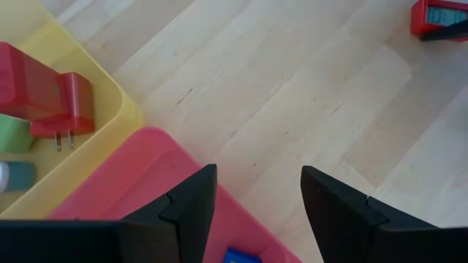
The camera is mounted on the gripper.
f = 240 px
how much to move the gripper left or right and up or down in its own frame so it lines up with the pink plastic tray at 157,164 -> Left by 0.089 meters, down by 0.055 meters.
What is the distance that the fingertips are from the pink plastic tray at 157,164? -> Approximately 0.157 meters.
